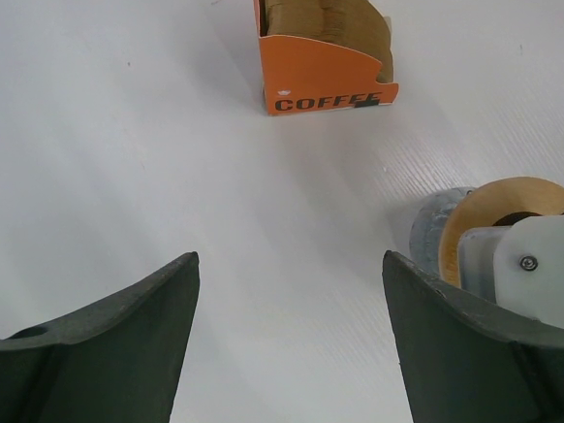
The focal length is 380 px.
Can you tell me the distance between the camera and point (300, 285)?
0.376m

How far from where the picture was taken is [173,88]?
38.3 centimetres

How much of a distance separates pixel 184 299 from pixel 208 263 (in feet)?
0.820

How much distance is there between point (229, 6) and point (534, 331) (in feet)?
1.325

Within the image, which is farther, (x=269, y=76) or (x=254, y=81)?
(x=254, y=81)

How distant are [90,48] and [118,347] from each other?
39.2 centimetres

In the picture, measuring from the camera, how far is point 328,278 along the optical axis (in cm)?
37.6

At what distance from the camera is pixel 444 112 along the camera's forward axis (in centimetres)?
38.0

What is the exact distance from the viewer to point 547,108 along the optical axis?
379mm

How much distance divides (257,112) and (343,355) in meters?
0.258

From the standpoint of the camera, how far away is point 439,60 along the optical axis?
15.03 inches

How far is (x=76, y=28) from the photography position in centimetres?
38.6

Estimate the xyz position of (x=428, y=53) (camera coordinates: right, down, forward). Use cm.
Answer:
(15.1, -16.1, 38.2)

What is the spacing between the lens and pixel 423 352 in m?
0.102

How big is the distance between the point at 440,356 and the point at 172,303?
0.255 ft

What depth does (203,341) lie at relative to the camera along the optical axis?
1.230 ft

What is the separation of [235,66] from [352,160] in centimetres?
15.1

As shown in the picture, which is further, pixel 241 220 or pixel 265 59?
pixel 241 220

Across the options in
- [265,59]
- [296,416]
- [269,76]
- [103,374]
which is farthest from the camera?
[296,416]

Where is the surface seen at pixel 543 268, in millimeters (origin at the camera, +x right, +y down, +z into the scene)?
(81, 17, 113)

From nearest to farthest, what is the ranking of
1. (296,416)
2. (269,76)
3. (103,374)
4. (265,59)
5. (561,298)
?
(103,374) → (561,298) → (265,59) → (269,76) → (296,416)

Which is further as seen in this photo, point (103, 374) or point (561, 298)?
point (561, 298)

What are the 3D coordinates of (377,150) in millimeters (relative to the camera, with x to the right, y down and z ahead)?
(97, -61, 380)
